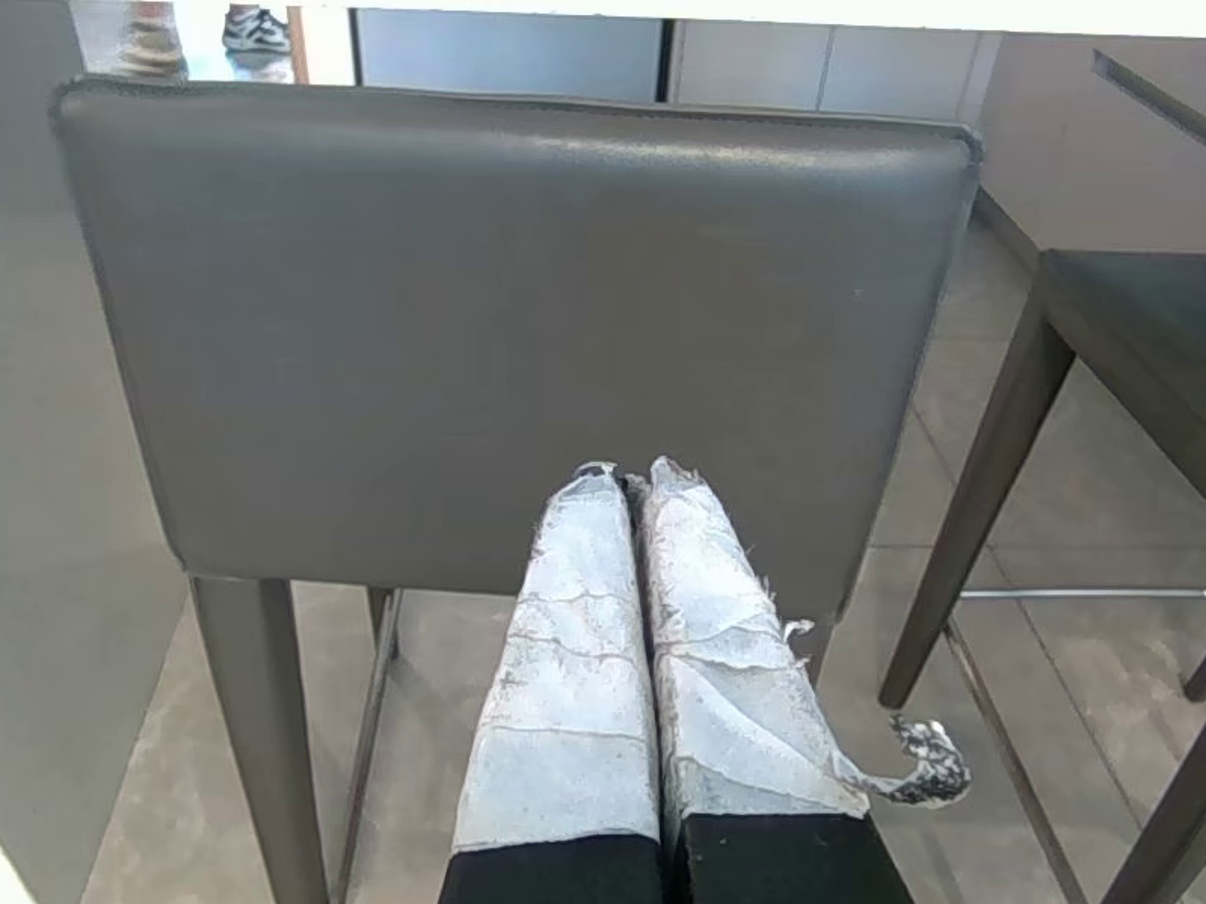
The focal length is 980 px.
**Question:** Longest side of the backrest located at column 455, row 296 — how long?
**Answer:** 0.352 metres

